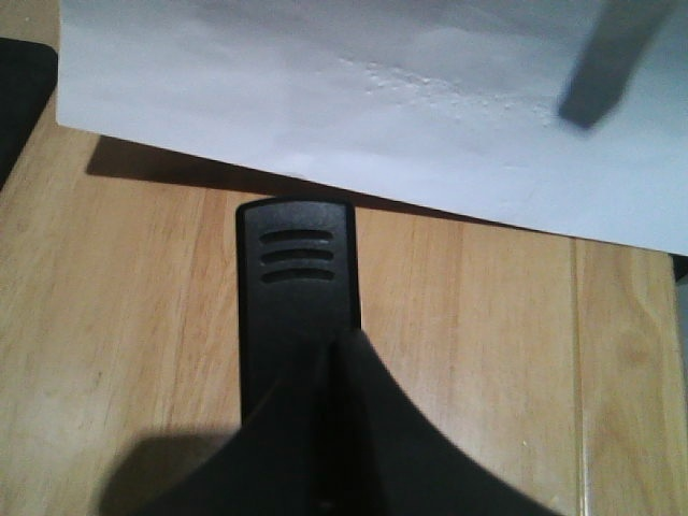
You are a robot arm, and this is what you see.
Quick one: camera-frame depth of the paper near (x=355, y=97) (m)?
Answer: roughly 0.209 m
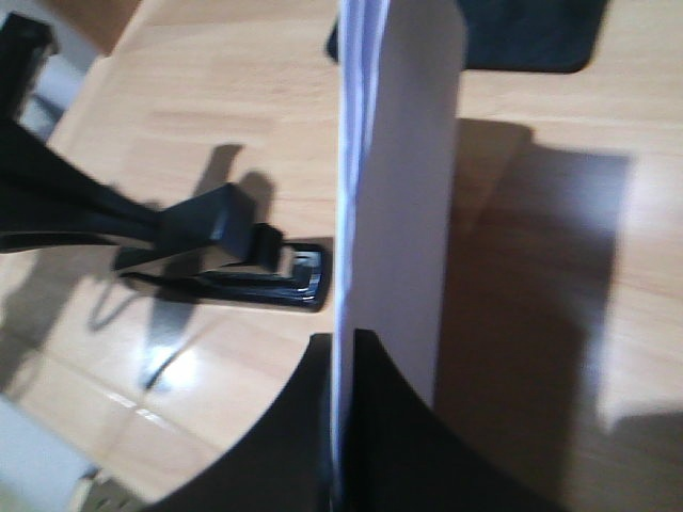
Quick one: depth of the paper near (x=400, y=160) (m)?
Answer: roughly 0.146 m
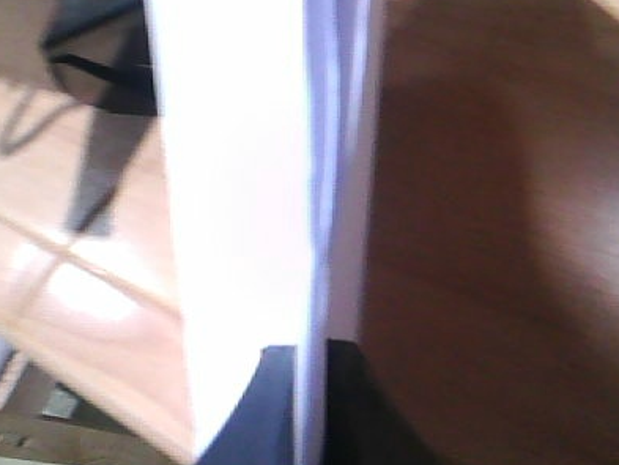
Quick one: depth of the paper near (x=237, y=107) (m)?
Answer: roughly 0.128 m
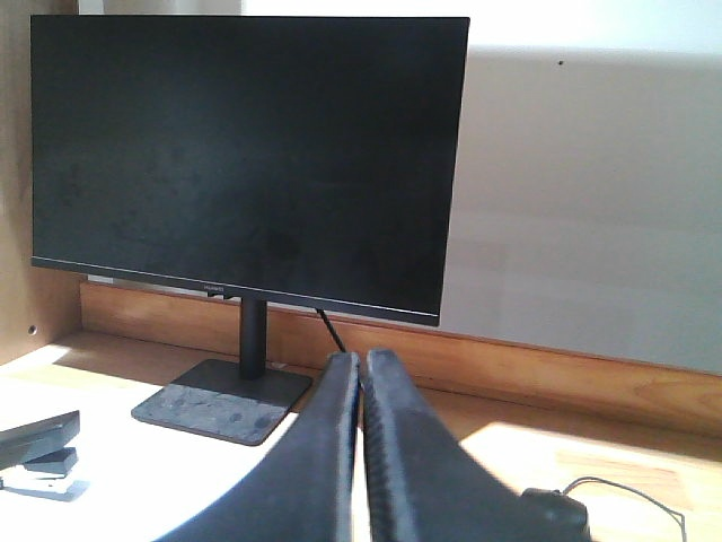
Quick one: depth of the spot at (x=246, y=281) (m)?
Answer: roughly 0.675 m
